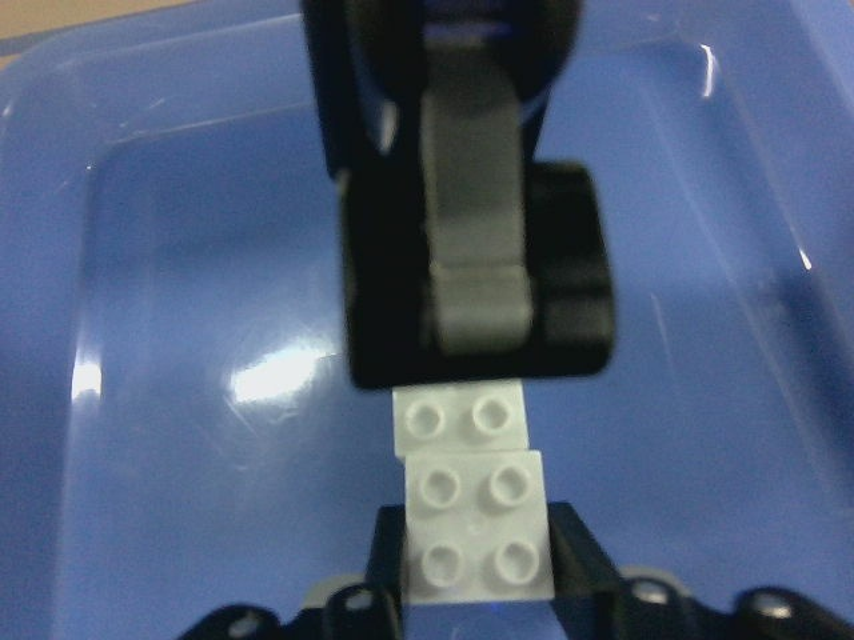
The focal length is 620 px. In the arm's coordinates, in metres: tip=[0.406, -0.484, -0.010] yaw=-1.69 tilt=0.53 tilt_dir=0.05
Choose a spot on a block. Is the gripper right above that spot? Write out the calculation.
Block: pixel (475, 506)
Spot straight below the gripper: (476, 547)
Offset right in the picture ≈ 0.001 m
Offset up in the picture ≈ 0.007 m
Picture right, in the arm's axes = (cos(yaw), sin(yaw)) = (cos(-1.69), sin(-1.69)) = (-0.119, -0.993)
Picture up, in the arm's axes = (-sin(yaw), cos(yaw)) = (0.993, -0.119)
Move = offset right · picture right + offset up · picture up = 0.001 · (-0.119, -0.993) + 0.007 · (0.993, -0.119) = (0.007, -0.002) m
Target = tip + move = (0.406, -0.484) + (0.007, -0.002) = (0.413, -0.486) m
Distance to move = √(0.007² + (-0.002)²) = 0.007 m
Lined up (within 0.02 m)? 0.007 < 0.02, so yes
